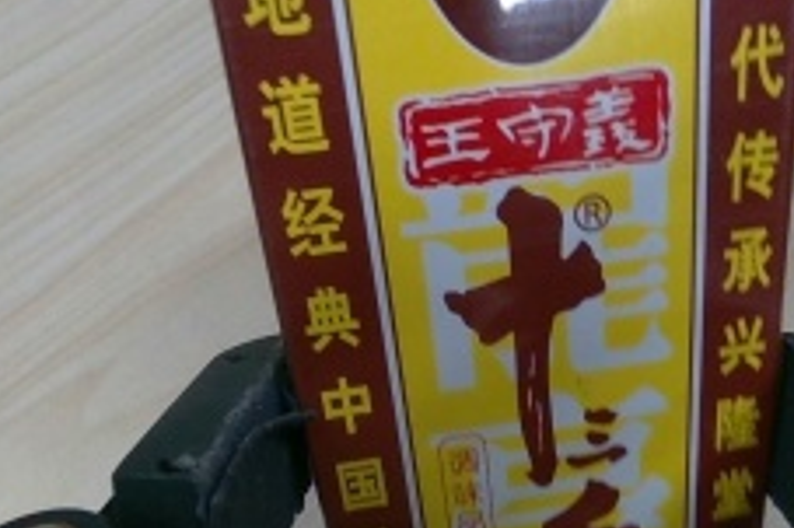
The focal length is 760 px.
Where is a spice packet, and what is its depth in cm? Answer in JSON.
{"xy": [501, 71], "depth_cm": 7.4}
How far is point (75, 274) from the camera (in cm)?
19.4
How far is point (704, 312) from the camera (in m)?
0.086
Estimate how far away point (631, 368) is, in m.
0.087
